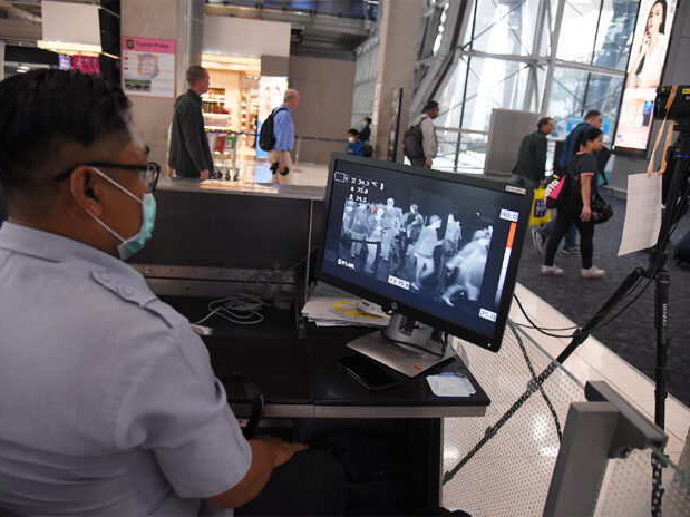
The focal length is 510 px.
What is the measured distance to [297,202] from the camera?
76.7 inches

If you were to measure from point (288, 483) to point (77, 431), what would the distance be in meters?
0.48

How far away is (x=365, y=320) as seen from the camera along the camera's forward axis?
1646 millimetres

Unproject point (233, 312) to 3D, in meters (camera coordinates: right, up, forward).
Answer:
(-0.39, -0.19, 1.79)

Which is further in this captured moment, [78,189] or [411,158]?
[411,158]

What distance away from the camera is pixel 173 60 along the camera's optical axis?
20.5ft

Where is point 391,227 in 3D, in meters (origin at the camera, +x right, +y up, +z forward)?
(0.13, 0.08, 1.40)

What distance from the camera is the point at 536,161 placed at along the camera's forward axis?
6.34m

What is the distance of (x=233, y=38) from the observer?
11524mm

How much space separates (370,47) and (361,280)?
47.7 feet

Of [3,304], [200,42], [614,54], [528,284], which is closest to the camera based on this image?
[3,304]

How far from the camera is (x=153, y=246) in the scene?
1947 mm

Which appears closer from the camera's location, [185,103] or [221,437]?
[221,437]

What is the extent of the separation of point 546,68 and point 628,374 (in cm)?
956

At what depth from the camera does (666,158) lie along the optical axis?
1.81m

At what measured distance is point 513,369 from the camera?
1435 millimetres

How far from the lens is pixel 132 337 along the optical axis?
729mm

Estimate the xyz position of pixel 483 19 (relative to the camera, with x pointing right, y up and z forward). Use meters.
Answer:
(2.93, 5.07, 10.72)

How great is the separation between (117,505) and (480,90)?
11.7 meters

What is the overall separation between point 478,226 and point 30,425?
98cm

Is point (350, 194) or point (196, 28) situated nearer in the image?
point (350, 194)

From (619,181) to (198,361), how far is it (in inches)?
465

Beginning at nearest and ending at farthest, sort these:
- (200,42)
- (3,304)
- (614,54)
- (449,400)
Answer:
(3,304) < (449,400) < (200,42) < (614,54)
